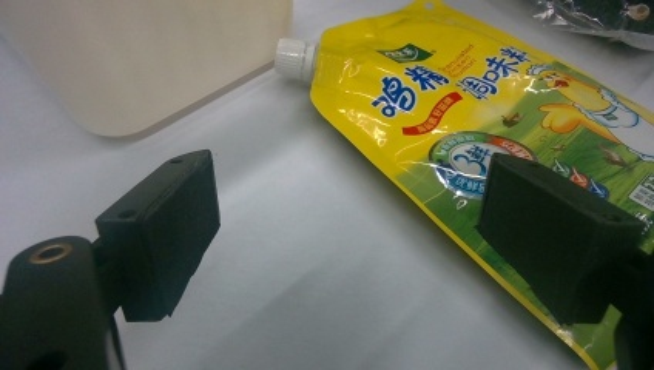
The point at (320, 170) is at a depth of 16.3 cm.
The picture puts the point at (267, 74) at a depth of 20.7 cm.
For the point at (360, 225) versus the yellow spouted pouch at pixel (461, 99), closer to the camera is the point at (360, 225).
Measured point to point, the point at (628, 159) and the yellow spouted pouch at pixel (461, 99) are 7.3 cm apart.
The camera sees the point at (455, 122) at a depth of 16.3 cm.
